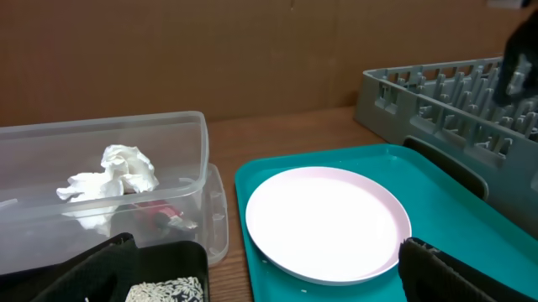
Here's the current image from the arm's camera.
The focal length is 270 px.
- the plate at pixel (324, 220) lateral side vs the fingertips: right
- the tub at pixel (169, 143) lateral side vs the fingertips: left
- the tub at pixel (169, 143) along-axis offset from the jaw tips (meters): 0.28
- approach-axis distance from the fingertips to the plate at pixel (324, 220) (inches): 8
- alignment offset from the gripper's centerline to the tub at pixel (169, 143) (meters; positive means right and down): (-0.14, 0.09)
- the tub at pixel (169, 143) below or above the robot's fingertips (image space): above
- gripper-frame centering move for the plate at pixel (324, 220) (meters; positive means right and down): (0.07, 0.15)
